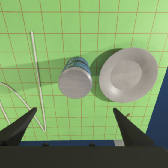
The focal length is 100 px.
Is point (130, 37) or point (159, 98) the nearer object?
point (130, 37)

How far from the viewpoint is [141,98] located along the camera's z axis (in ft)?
1.159

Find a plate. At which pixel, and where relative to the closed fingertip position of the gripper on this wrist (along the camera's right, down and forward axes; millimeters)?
(128, 75), offset (145, -59, 177)

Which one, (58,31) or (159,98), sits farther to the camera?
(159,98)

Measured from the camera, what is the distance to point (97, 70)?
1.019 ft

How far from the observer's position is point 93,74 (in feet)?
1.036

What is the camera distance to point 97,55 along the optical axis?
0.961 feet

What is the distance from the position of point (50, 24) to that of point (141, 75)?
288 millimetres

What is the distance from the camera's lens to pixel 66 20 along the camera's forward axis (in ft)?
0.844

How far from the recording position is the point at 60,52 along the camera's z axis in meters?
0.288

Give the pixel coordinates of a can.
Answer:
[75, 79]

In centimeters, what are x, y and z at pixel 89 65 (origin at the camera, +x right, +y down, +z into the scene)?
(1.7, -5.3, 30.5)

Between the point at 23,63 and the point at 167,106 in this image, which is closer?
the point at 23,63

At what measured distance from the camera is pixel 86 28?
266mm

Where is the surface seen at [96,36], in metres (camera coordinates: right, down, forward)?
(0.032, -0.125, 0.273)

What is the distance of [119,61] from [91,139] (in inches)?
12.91

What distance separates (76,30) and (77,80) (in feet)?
0.497

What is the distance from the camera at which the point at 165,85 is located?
3.735ft

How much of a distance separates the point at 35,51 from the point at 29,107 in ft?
0.630
